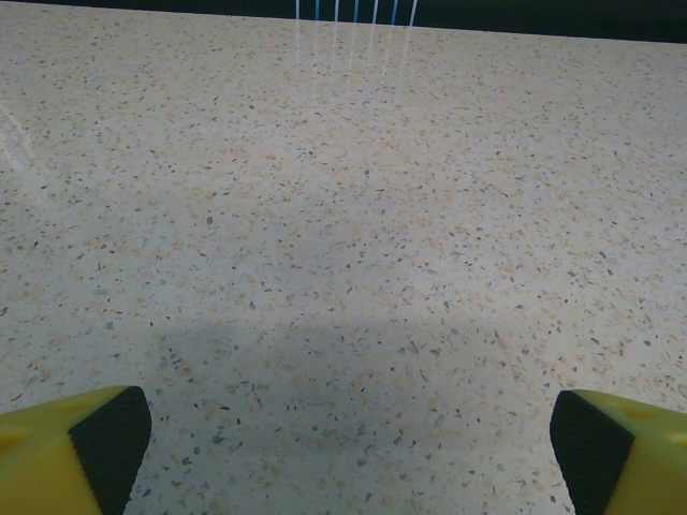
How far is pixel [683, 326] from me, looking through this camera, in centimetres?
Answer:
20.0 centimetres, roughly.
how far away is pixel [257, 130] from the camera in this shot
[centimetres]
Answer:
About 27.1 centimetres from the camera.
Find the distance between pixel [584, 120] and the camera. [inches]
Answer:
12.2 inches from the camera.
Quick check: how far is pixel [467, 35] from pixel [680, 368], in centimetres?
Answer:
roughly 32.6 centimetres
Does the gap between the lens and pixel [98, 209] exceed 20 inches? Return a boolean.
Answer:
false
